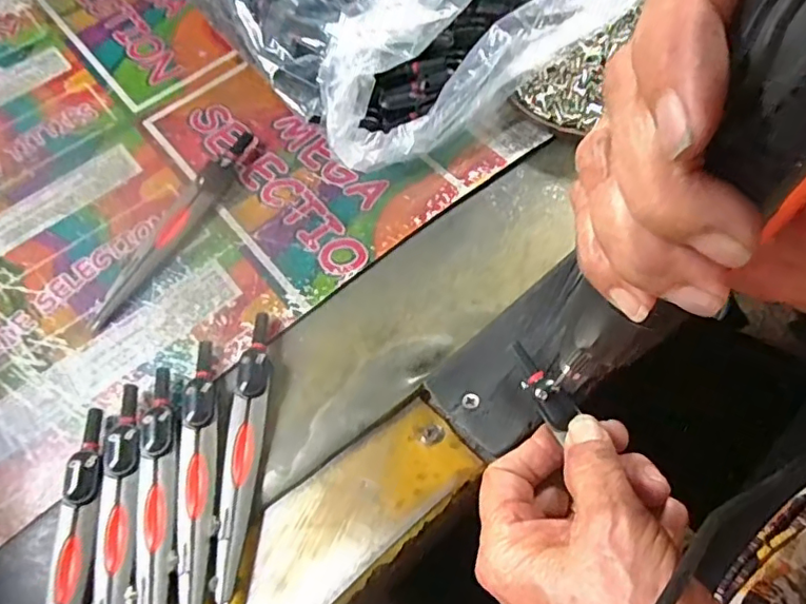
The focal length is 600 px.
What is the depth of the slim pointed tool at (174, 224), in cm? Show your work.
Edges: (254, 136), (94, 332)
Actual size across the view ≈ 13.4 cm
Apparent size = √((254 − 94)² + (332 − 136)²) = 253 px
Distance = focal length × actual size / apparent size = 600 × 13.4 / 253 = 31.8 cm
